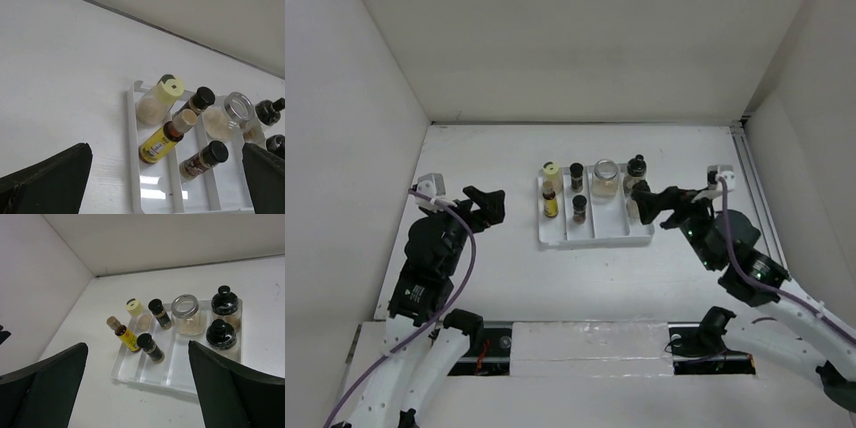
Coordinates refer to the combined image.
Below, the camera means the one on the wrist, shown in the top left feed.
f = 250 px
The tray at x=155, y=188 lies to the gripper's left.
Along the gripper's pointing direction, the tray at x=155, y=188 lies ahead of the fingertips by 110 mm.
